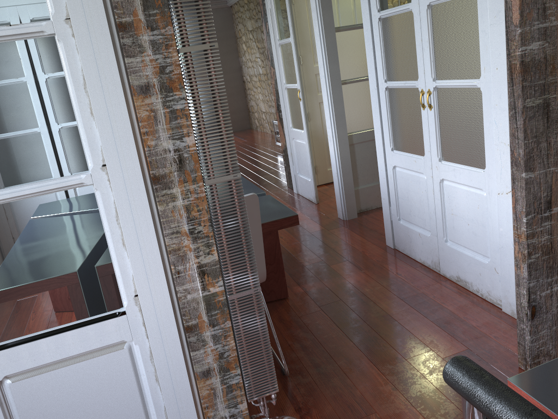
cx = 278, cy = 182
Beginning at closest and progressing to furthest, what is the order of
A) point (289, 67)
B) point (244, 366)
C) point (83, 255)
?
point (83, 255) → point (244, 366) → point (289, 67)

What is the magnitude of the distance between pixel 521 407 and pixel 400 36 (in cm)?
263

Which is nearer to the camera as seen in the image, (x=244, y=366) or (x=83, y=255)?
(x=83, y=255)

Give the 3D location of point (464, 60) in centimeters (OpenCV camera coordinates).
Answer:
(92, -60, 239)

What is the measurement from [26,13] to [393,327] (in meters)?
2.13

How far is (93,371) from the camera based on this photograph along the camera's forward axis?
1.54 m

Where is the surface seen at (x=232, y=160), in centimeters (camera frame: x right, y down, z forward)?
(-15, -7, 152)

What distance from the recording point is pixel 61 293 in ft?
4.82

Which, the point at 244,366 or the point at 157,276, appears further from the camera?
the point at 244,366

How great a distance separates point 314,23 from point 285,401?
2.87 m

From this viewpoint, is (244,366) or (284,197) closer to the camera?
(244,366)

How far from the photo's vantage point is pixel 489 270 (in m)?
2.54

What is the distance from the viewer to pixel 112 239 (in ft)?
4.84

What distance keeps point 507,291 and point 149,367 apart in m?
1.79

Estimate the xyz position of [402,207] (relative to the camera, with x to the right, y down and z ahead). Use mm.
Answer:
(834, 169, 3262)

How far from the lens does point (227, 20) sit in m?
10.9

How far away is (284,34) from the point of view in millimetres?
4656

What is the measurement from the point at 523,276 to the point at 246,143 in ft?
25.1

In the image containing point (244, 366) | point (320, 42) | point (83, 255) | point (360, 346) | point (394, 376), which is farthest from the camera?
point (320, 42)

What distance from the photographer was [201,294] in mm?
1576

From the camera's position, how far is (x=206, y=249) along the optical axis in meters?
1.55

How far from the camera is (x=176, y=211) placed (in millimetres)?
1500

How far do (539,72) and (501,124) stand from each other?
50 centimetres
